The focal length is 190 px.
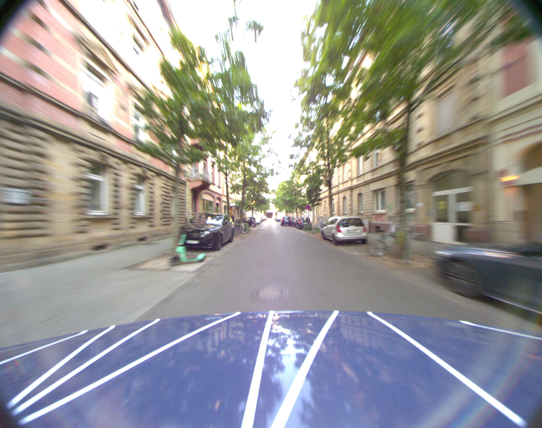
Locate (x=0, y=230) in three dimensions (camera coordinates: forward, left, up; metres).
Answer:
(4.76, 6.79, -0.36)

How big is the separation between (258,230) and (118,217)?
50.2 ft

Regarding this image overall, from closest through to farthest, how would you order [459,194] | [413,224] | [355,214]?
1. [459,194]
2. [413,224]
3. [355,214]

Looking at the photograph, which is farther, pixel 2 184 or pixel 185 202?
pixel 185 202

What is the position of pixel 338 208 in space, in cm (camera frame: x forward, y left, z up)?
(2282, -792, 92)

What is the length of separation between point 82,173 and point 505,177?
1470 cm

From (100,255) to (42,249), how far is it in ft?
6.28

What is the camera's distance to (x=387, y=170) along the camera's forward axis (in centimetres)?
1341

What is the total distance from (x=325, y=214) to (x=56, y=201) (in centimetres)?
2746

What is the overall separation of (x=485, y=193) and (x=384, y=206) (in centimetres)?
759

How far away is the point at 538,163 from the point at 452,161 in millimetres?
2278

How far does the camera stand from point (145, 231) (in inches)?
399

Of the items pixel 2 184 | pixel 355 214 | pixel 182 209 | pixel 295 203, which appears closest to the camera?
pixel 2 184

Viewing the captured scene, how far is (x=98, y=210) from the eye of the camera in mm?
7829

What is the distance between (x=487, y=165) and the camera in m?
7.13

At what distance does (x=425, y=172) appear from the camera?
991 cm

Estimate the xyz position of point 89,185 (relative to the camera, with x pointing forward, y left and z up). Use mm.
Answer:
(7898, 7561, 1283)

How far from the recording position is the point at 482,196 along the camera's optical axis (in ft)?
23.6

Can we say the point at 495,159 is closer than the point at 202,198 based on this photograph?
Yes

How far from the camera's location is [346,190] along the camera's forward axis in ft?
65.2

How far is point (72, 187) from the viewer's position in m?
6.41

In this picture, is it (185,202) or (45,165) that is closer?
(45,165)

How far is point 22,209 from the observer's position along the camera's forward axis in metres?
5.19
